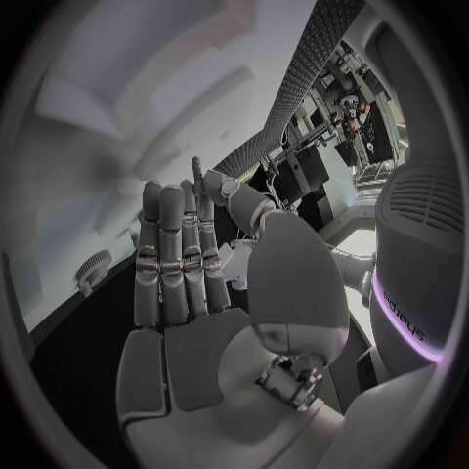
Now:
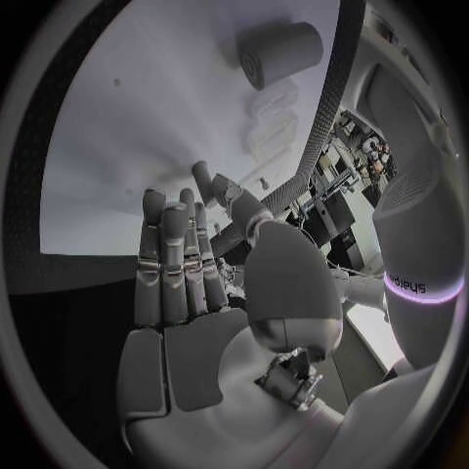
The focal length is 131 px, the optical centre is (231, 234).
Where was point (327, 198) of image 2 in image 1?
[300, 152]
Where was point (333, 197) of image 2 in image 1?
[307, 152]
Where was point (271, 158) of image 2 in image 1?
[195, 102]
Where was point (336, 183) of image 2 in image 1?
[311, 136]
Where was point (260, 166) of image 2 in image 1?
[172, 127]
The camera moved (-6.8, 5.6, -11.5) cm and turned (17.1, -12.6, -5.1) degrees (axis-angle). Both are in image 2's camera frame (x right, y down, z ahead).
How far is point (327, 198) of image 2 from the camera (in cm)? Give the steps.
Match in image 1: (300, 152)
Lens distortion: too large to triangulate
Depth by eye ≈ 115.0 cm
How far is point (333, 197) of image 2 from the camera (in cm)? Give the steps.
Match in image 1: (307, 152)
Lens distortion: too large to triangulate
Depth by eye ≈ 110.9 cm
